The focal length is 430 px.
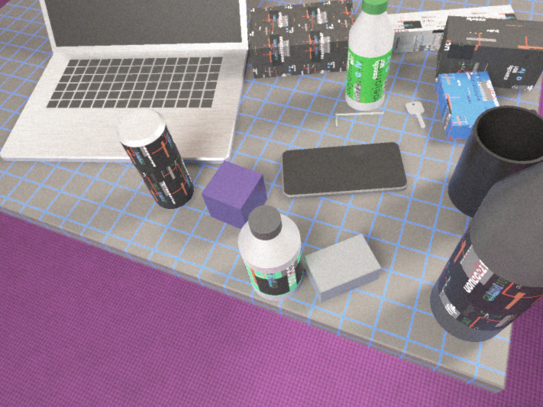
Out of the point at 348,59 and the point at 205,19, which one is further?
the point at 205,19

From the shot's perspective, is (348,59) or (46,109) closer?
(348,59)

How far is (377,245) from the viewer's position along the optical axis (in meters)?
0.505

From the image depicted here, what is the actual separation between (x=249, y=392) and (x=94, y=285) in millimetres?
553

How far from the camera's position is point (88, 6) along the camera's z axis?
701 millimetres

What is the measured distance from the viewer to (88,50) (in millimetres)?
735

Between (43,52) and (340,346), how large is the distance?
92.7 cm

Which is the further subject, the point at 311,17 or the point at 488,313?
the point at 311,17

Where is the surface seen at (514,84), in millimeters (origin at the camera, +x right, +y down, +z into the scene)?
(341, -168, 606)

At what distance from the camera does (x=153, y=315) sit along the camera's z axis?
120.6 cm

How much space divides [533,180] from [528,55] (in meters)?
0.384

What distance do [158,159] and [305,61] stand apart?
0.298 meters

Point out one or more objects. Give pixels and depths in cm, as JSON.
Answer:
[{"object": "box", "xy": [300, 38], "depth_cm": 63.1}, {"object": "block", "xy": [341, 267], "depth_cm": 46.1}, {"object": "mug", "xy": [504, 140], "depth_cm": 49.5}, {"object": "key", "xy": [416, 111], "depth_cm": 60.5}]

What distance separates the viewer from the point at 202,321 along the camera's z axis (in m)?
1.184

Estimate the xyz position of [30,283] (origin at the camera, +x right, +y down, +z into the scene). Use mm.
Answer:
(-721, 240, 1298)

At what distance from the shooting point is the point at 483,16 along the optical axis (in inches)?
25.39

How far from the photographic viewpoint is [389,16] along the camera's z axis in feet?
2.186

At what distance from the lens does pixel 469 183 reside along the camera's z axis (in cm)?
47.7
